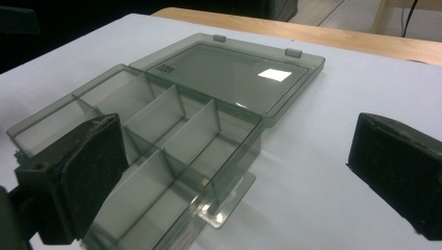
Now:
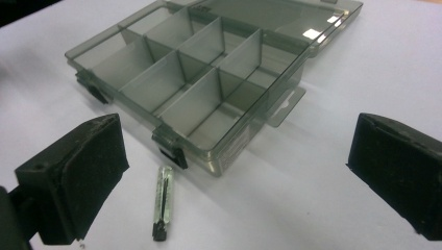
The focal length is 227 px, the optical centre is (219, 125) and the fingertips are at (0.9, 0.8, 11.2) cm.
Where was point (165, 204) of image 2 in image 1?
out of view
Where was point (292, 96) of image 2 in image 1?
[240, 184]
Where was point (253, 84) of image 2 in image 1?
[197, 173]
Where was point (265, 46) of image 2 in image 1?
[221, 113]
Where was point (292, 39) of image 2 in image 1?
[245, 111]
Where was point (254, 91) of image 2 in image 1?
[199, 178]
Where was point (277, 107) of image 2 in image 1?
[223, 200]
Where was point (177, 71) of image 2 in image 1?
[129, 144]
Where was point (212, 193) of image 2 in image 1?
out of view
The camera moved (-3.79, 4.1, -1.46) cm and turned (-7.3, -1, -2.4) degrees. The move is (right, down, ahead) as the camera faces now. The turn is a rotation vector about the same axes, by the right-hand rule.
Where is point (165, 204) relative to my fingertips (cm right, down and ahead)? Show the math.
Match in image 1: out of view, so can't triangulate
Depth ≈ 15.7 cm
Right of the camera = (x - centre x) × depth / focal length = (165 - 219) × 15.7 / 227 = -3.7 cm
Down from the camera = (y - centre y) × depth / focal length = (204 - 125) × 15.7 / 227 = 5.5 cm
From the fingertips = (right, down, depth) - fingertips = (-3.7, 5.5, 15.7) - (0.9, 0.8, 11.2) = (-4.6, 4.7, 4.5) cm
Between the fingers? no
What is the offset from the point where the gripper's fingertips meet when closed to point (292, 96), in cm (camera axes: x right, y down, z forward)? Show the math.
Match in image 1: (240, 184)
Lens distortion: small
Corrected for the turn = (240, 184) rotated by (7.3, 1, 2.4) degrees = (242, 155)
Parallax in y = 155 - 96 = 59 px
Pixels from centre = 155 - 125 = 30 px
Depth = (focal length × move down - pixels from centre × move ahead) / parallax = (227 × 4.1 - 30 × (-1.46)) / 59 = (930.7 - (-43.8)) / 59 = 974.5 / 59 = 16.5 cm
Right of the camera = (x - centre x) × depth / focal length = (292 - 219) × 16.5 / 227 = 5.3 cm
Down from the camera = (y - centre y) × depth / focal length = (96 - 125) × 16.5 / 227 = -2.1 cm
From the fingertips = (right, down, depth) - fingertips = (5.3, -2.1, 16.5) - (0.9, 0.8, 11.2) = (4.4, -2.9, 5.3) cm
Between the fingers? no
